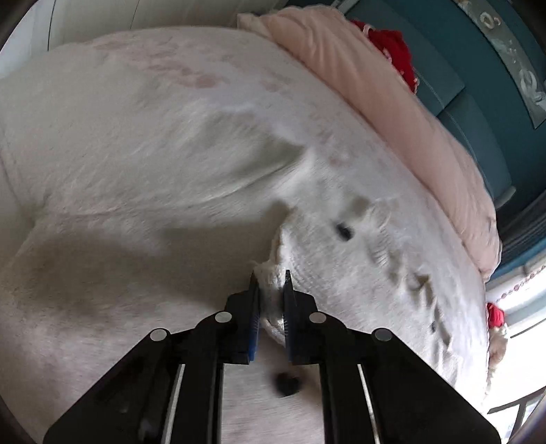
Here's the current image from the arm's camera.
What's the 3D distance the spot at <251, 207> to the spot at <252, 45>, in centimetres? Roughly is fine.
43 cm
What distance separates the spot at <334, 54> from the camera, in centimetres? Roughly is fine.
44 cm
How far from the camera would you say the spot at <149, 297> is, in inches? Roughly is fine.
4 in
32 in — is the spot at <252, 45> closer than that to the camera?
yes
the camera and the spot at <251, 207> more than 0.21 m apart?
no
